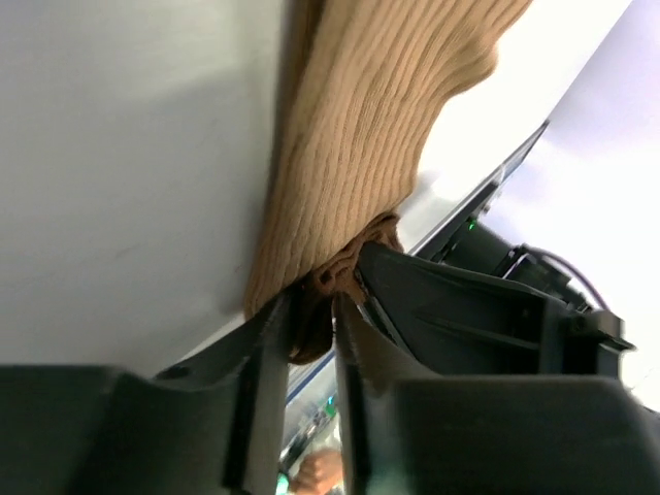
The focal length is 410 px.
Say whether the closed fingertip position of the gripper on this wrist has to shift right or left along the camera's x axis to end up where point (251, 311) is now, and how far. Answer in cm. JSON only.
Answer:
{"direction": "left", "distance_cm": 2.1}

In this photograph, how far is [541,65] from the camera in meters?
0.284

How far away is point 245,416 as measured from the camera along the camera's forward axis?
60 millimetres

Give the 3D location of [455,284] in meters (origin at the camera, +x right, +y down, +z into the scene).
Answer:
(0.053, 0.014, 0.169)

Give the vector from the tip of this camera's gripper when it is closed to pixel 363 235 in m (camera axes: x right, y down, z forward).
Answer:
(0.020, -0.024, 0.015)

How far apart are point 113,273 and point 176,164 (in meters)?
0.026

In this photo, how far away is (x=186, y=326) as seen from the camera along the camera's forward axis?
0.386 ft

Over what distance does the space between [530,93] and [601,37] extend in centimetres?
24.7

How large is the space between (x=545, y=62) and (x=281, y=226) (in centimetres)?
27.3

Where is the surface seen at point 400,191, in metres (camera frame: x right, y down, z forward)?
(0.028, -0.023, 0.158)

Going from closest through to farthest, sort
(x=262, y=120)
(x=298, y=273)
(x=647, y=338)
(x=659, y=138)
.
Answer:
1. (x=262, y=120)
2. (x=298, y=273)
3. (x=659, y=138)
4. (x=647, y=338)

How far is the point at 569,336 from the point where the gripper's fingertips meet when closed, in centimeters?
10.1

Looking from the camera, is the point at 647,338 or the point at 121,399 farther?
the point at 647,338

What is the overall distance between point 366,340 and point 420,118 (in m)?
0.080

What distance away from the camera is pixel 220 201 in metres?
0.091

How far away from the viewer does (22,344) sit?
72 mm

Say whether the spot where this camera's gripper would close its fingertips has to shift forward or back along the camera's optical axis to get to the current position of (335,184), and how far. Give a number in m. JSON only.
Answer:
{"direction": "back", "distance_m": 0.028}

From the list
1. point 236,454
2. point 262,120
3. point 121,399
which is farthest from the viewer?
point 262,120

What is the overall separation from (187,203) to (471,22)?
96 mm

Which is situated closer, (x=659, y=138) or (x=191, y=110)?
(x=191, y=110)

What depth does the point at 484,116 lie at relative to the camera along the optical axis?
245mm

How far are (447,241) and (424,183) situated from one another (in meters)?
0.227

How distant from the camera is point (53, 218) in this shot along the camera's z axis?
60 mm

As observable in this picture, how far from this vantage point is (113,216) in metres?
0.070

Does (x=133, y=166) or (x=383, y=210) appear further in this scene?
(x=383, y=210)

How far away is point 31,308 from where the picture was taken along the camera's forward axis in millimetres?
68

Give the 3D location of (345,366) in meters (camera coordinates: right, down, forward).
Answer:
(0.003, 0.023, 0.079)
